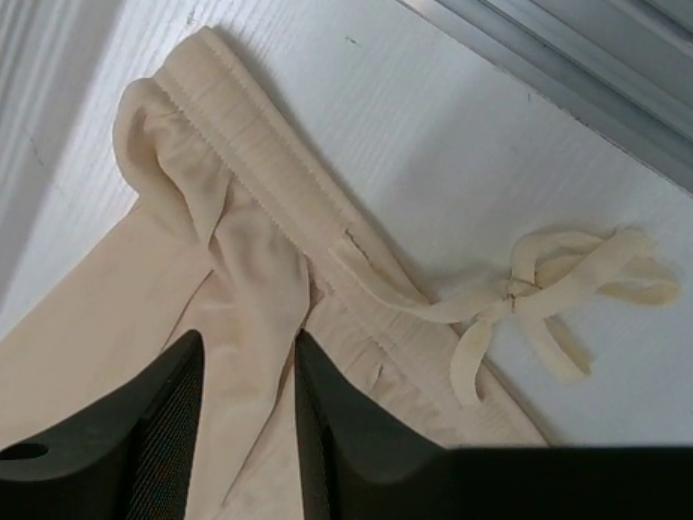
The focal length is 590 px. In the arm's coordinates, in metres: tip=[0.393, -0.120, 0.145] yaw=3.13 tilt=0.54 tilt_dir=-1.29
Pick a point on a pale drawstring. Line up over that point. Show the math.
Pale drawstring: pixel (618, 268)
Spot straight below the gripper: (305, 214)
Offset right in the picture ~ 0.136 m
Offset up in the picture ~ -0.015 m
Picture right, in the arm's axes = (cos(yaw), sin(yaw)) = (cos(3.13), sin(3.13)) = (-1.000, 0.012)
Picture up, in the arm's axes = (-sin(yaw), cos(yaw)) = (-0.012, -1.000)
Move = offset right * picture right + offset up * picture up = 0.136 * (-1.000, 0.012) + (-0.015) * (-0.012, -1.000) = (-0.136, 0.017) m
Target = tip + move = (0.393, -0.120) + (-0.136, 0.017) = (0.257, -0.103) m
Length of the move = sqrt((-0.136)**2 + 0.017**2) = 0.137 m
Lined up before the move (within 0.02 m)? 0.137 >= 0.02, so no
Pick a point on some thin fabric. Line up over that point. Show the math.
Thin fabric: pixel (238, 246)
Spot straight below the gripper: (305, 214)
Offset right in the picture ~ -0.028 m
Offset up in the picture ~ -0.012 m
Picture right, in the arm's axes = (cos(yaw), sin(yaw)) = (cos(3.13), sin(3.13)) = (-1.000, 0.012)
Picture up, in the arm's axes = (-sin(yaw), cos(yaw)) = (-0.012, -1.000)
Move = offset right * picture right + offset up * picture up = -0.028 * (-1.000, 0.012) + (-0.012) * (-0.012, -1.000) = (0.028, 0.012) m
Target = tip + move = (0.393, -0.120) + (0.028, 0.012) = (0.421, -0.108) m
Length of the move = sqrt(0.028**2 + 0.012**2) = 0.030 m
Lined up before the move (within 0.02 m)? 0.030 >= 0.02, so no
